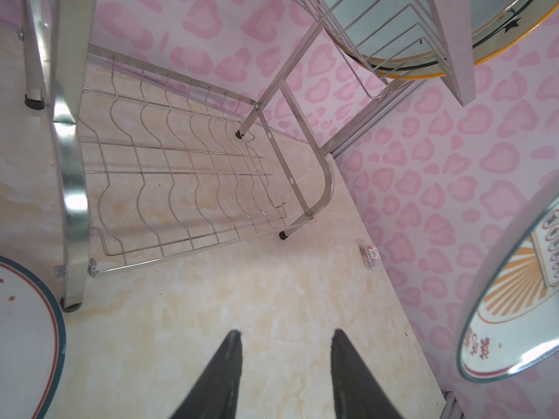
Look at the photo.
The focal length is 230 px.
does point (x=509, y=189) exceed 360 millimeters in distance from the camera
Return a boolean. True
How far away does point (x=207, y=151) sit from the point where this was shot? About 424 millimeters.
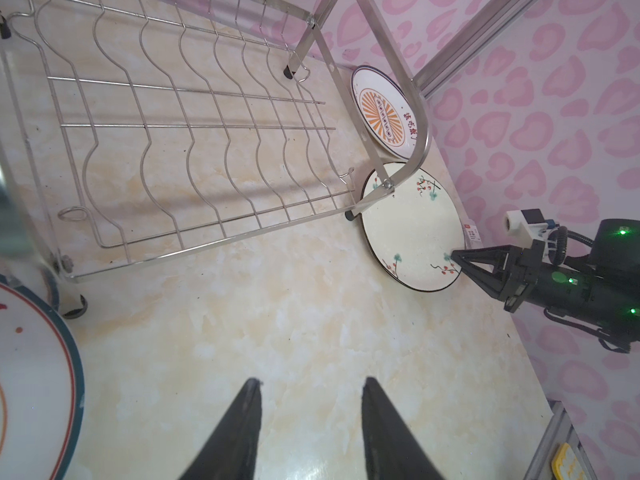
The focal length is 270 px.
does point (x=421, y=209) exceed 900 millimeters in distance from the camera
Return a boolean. False
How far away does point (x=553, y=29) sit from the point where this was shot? About 530 millimeters.
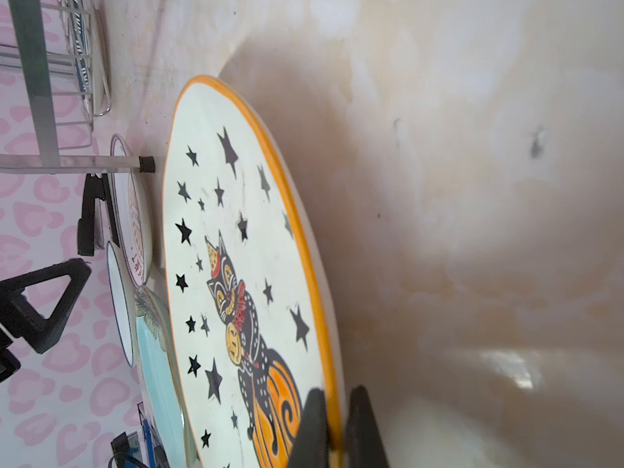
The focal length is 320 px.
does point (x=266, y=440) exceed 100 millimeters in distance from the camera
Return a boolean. True
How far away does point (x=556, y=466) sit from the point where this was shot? About 72 millimeters.
